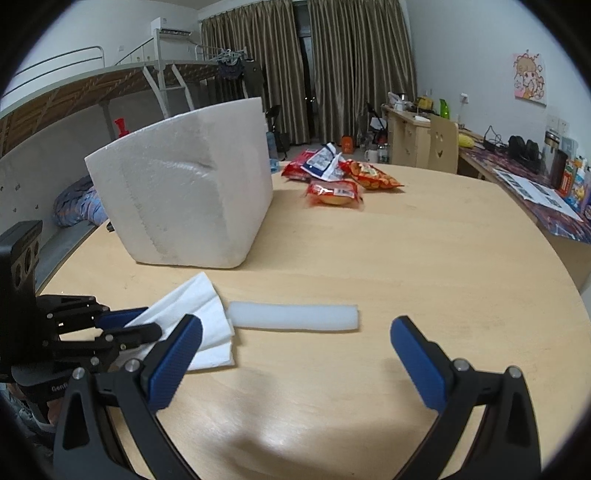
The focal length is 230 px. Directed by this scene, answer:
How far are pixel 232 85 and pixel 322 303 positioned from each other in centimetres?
401.3

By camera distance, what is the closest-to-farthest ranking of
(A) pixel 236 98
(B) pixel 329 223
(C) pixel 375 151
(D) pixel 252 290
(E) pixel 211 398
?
(E) pixel 211 398 → (D) pixel 252 290 → (B) pixel 329 223 → (C) pixel 375 151 → (A) pixel 236 98

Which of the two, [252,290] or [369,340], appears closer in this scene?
[369,340]

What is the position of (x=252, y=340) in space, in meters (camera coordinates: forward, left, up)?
(0.167, 0.035, -0.070)

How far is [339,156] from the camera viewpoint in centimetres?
40.7

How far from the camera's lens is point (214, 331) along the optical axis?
0.161 m

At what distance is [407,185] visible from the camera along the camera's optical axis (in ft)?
1.176

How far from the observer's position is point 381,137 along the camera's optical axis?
2458 mm

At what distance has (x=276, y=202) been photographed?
337 millimetres

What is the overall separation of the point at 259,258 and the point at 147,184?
0.140 meters

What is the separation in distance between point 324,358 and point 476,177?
86.1cm

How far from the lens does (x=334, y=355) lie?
0.152m

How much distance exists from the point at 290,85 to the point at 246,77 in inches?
28.07

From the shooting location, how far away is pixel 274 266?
0.760 feet

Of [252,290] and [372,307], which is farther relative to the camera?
[252,290]

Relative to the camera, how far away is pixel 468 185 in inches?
14.31

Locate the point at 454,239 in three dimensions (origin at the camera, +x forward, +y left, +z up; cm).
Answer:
(23.8, -20.3, 1.6)

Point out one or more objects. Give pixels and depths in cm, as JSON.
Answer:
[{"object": "pale translucent foam tube", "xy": [293, 316], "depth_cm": 17.2}, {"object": "light wooden table", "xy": [424, 295], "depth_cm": 18.2}]
